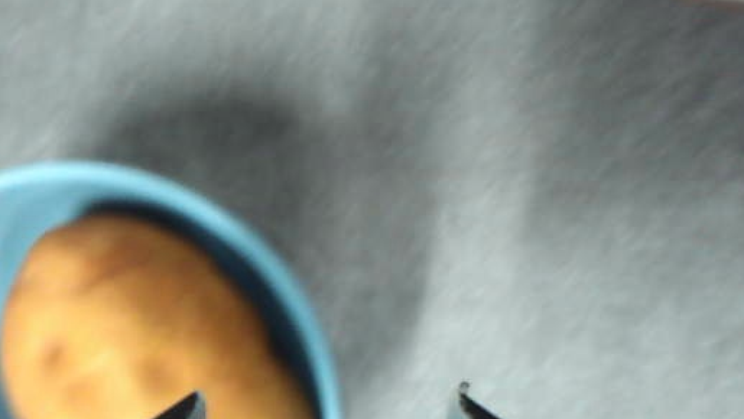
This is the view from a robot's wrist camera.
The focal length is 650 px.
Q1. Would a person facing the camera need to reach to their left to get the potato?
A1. No.

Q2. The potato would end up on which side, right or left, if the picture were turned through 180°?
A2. Right.

